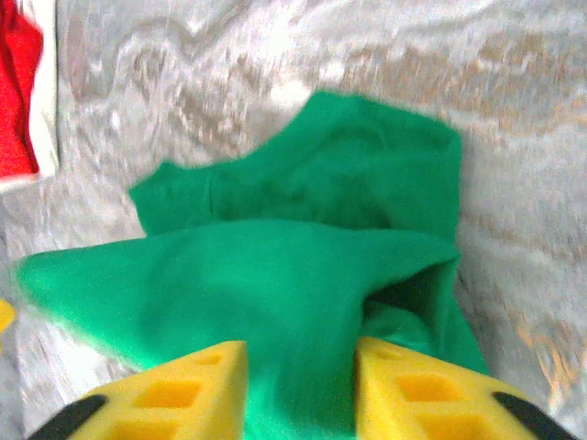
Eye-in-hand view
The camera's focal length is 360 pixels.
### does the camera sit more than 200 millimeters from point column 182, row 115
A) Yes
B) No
A)

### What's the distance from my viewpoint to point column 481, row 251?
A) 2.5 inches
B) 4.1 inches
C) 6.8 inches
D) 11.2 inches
C)

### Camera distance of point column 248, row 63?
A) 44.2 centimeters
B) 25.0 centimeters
B)

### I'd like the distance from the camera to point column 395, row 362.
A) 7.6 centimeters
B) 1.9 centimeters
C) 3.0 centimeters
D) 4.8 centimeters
A)

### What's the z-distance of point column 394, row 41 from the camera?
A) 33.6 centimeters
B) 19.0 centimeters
B)

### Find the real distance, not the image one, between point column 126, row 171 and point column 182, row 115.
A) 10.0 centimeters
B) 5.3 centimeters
A)

